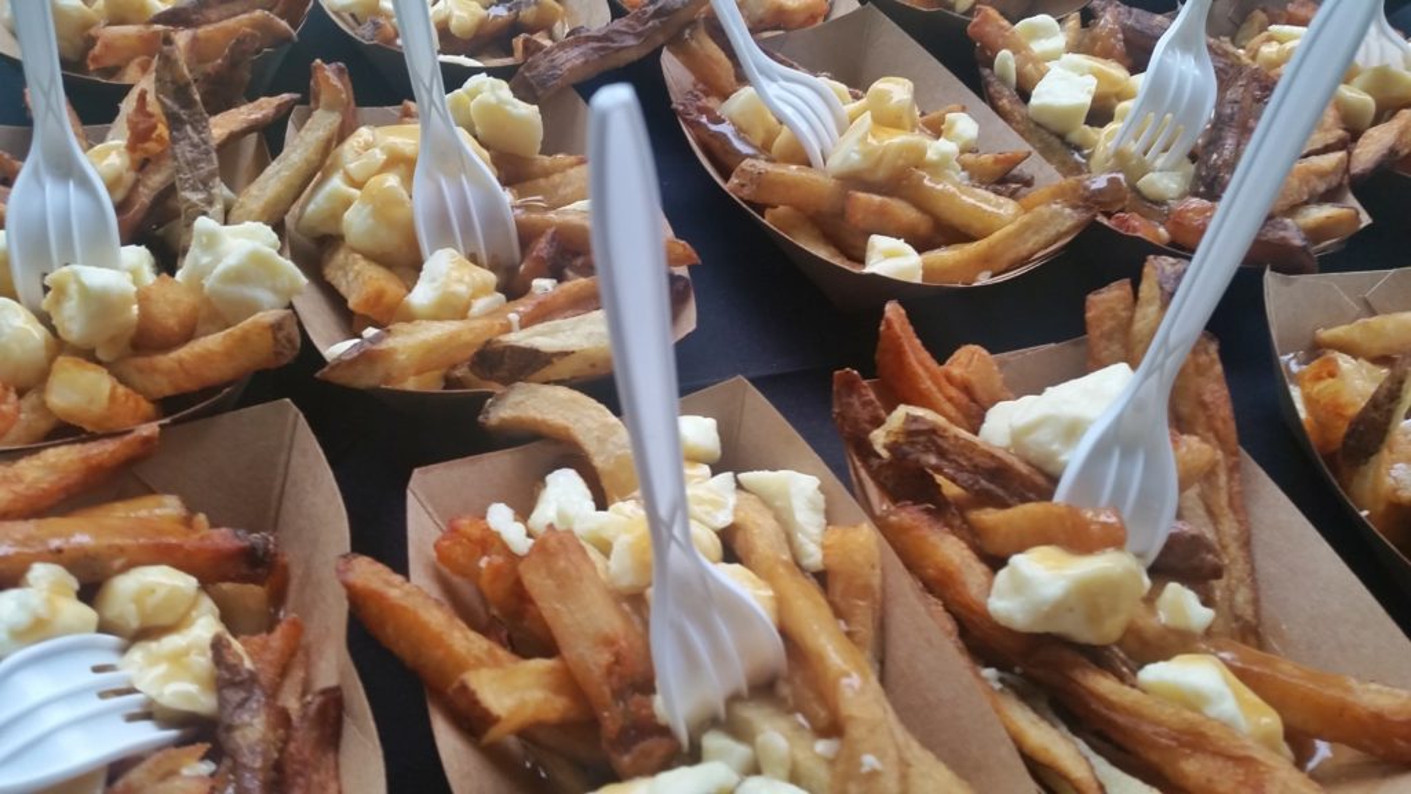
Ignore everything else; how wide is the cheese curd at (1068,593)? about 2.2 centimetres
Tell me if the cardboard food tray at (335,308) would slide into a 5 centimetres opening without touching the sides. no
Looking at this picture, how long is the cheese curd at (1068,593)? about 3.8 centimetres
checking depth order, the plastic fork at (645,383) or the thick cut fry at (598,651) nearer the camera? the plastic fork
